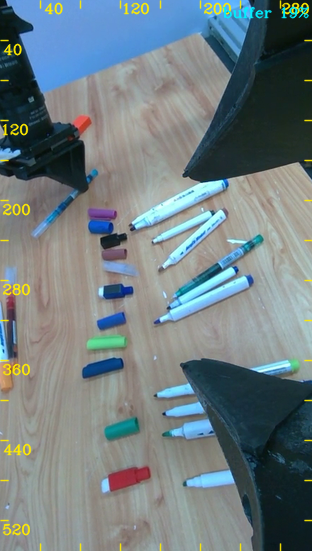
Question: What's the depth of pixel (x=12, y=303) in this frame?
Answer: About 0.381 m

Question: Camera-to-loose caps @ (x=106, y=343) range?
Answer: About 0.320 m

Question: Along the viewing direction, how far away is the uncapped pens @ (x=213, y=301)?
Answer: About 0.319 m

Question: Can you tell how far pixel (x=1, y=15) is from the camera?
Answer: About 0.274 m

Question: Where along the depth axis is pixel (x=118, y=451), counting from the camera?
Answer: About 0.276 m

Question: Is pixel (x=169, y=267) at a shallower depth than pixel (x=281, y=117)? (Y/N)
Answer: N

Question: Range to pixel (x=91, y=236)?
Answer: About 0.414 m

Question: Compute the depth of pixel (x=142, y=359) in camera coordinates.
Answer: About 0.312 m

